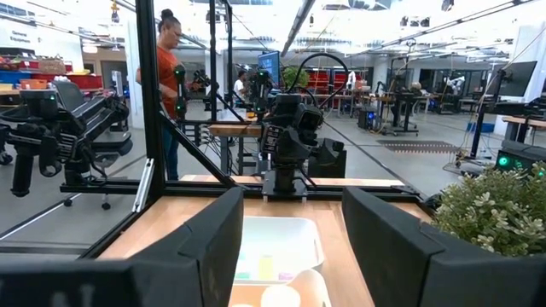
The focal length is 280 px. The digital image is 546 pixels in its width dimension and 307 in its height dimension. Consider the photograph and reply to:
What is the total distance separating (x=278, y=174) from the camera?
74.7cm

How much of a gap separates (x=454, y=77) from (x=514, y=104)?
256.0 centimetres

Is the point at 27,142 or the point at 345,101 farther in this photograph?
the point at 345,101

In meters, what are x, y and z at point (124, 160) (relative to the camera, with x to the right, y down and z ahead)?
(-1.512, 0.068, 2.820)

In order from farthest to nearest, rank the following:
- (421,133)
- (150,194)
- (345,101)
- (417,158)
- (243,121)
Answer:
(345,101)
(421,133)
(417,158)
(243,121)
(150,194)

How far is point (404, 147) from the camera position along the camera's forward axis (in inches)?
154.16

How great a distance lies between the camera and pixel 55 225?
6.258 ft

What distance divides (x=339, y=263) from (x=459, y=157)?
355.4 cm

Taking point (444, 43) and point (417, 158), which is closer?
point (417, 158)

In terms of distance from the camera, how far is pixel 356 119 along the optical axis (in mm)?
5492

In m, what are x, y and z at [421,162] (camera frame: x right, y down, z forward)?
(1.831, 0.103, 3.394)

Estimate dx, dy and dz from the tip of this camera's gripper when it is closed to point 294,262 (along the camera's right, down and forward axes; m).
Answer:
(0.028, 0.170, 0.372)

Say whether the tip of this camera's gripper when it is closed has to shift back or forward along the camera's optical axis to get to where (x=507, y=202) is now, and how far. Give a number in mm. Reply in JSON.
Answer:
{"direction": "forward", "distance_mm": 213}

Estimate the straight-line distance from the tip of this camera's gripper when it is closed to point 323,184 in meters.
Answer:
0.747

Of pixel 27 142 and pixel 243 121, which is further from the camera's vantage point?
pixel 243 121

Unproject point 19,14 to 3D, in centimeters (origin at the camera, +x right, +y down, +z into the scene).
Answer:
(-364.8, -200.5, 395.7)

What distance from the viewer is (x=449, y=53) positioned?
488.3cm

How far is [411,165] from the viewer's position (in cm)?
327.0

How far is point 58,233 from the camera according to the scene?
71.55 inches

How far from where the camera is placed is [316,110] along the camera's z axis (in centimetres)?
59.8

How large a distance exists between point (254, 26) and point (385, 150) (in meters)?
2.820

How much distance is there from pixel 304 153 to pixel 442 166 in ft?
11.040

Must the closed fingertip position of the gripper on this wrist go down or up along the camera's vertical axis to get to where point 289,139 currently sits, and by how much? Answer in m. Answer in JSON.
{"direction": "up", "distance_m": 0.048}

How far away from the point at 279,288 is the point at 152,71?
0.602m

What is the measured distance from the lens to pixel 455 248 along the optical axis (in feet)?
0.205

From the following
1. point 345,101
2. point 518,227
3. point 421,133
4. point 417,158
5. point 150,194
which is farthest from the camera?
point 345,101

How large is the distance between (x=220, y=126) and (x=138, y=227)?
1187 mm
